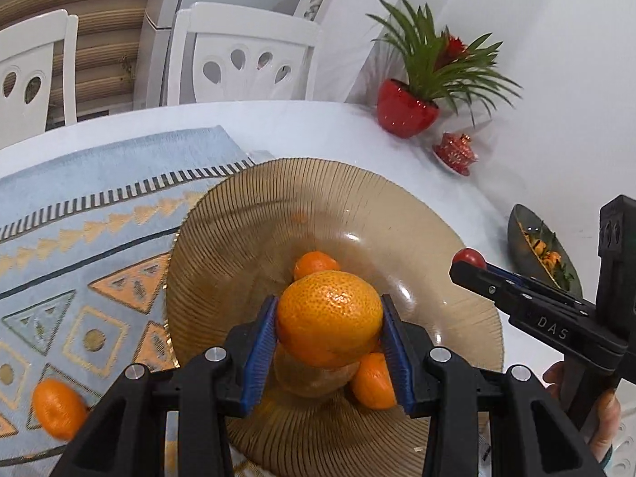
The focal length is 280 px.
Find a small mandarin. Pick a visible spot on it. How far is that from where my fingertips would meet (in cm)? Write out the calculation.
Where the fingertips would meet: pixel (327, 305), depth ≈ 13.1 cm
Small mandarin: pixel (315, 263), depth ≈ 22.6 cm
Ahead = object depth − fingertip depth = 22.6 − 13.1 = 9.5 cm
Right of the fingertips ≈ -0.9 cm
Down from the fingertips ≈ -1.0 cm
Total distance = √(ahead² + right² + down²) = √(9.5² + (-0.9)² + (-1.0)²) = 9.6 cm
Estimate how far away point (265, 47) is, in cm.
49.6
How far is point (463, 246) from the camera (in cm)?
26.3
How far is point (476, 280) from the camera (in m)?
0.175
